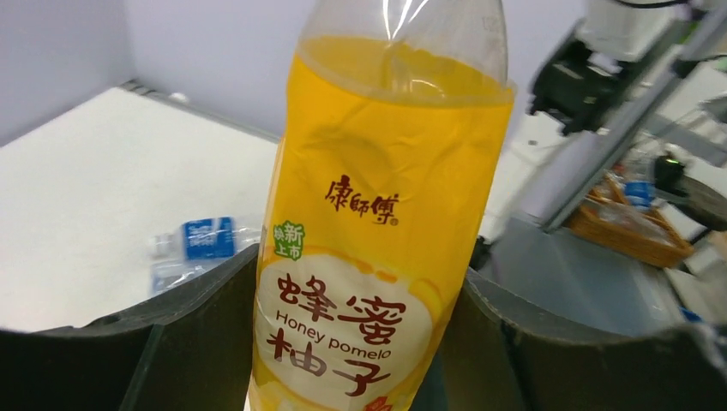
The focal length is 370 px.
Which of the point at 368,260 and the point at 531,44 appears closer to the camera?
the point at 368,260

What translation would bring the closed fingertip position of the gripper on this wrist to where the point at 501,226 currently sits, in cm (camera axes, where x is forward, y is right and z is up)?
(39.1, 20.9, -0.7)

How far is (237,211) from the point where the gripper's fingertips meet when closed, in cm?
54.8

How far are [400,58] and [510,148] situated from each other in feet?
1.441

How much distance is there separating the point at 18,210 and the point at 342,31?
676 millimetres

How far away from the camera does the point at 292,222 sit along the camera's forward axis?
0.083 metres

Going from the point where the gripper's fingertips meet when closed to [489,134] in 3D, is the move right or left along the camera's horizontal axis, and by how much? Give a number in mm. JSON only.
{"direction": "right", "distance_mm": 34}

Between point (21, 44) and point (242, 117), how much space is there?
0.396 meters

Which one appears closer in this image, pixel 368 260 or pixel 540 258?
pixel 368 260

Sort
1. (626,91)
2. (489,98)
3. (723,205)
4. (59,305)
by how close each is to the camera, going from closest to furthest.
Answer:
(489,98) < (626,91) < (59,305) < (723,205)

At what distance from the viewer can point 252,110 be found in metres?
0.868

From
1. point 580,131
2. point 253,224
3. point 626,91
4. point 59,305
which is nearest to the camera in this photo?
point 626,91

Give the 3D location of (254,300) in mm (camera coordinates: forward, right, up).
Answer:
(101, -29, -25)

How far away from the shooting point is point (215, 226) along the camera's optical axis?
54.1 centimetres

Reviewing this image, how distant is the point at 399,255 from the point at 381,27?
0.050 meters

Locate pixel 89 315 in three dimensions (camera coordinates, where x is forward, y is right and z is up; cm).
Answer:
(46.2, -34.3, -13.3)

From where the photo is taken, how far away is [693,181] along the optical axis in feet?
4.463

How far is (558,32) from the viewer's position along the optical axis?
0.643 metres

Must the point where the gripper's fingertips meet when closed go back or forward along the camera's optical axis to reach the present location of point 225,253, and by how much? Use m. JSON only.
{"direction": "forward", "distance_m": 0.391}

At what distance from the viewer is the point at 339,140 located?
7.6 cm

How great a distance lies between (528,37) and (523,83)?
83 mm

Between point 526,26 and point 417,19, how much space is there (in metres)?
0.693

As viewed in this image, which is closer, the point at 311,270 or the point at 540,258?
the point at 311,270

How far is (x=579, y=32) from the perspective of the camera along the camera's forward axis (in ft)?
1.219

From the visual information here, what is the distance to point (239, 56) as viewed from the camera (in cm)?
79.0

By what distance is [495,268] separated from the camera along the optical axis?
732mm

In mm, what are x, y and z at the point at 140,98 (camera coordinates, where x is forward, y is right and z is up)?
(804, -484, 245)
